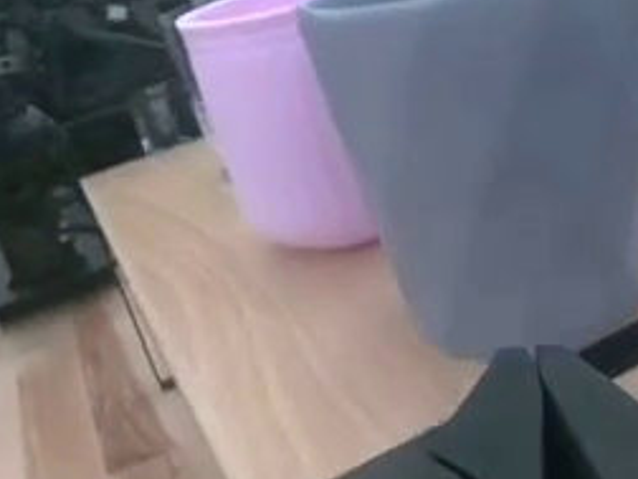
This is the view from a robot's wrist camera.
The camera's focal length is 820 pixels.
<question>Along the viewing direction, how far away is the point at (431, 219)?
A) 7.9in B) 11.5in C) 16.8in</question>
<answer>A)</answer>
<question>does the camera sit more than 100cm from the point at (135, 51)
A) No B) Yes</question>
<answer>A)</answer>
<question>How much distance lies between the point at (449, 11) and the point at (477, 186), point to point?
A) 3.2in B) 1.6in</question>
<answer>B)</answer>
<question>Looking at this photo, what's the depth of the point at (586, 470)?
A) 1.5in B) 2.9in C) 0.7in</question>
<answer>B)</answer>
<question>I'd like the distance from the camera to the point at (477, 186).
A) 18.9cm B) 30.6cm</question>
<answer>A)</answer>
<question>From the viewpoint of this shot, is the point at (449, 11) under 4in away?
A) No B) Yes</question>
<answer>A)</answer>
